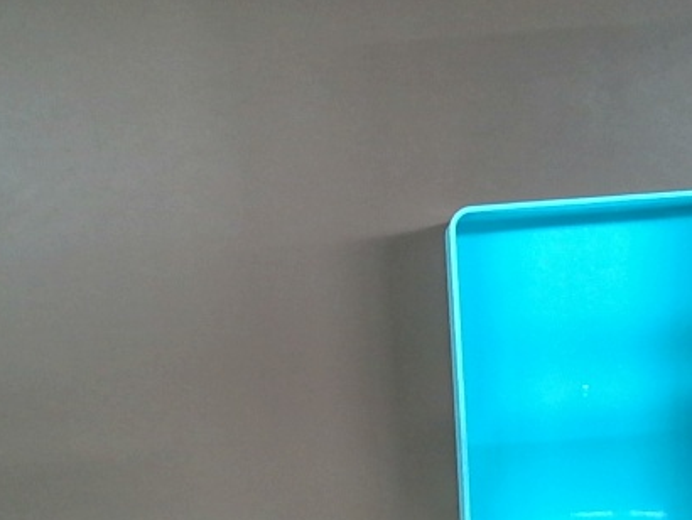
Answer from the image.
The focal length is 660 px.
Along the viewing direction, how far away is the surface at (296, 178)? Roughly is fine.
Estimated at 0.52 m.
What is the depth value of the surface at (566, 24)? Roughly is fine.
That's 0.51 m.
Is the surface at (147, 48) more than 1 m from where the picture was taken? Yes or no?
No
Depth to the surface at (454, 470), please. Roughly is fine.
It's about 0.53 m away.
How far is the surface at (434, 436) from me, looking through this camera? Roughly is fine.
The surface at (434, 436) sits about 0.53 m away.
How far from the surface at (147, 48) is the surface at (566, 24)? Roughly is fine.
Roughly 0.32 m in a straight line.
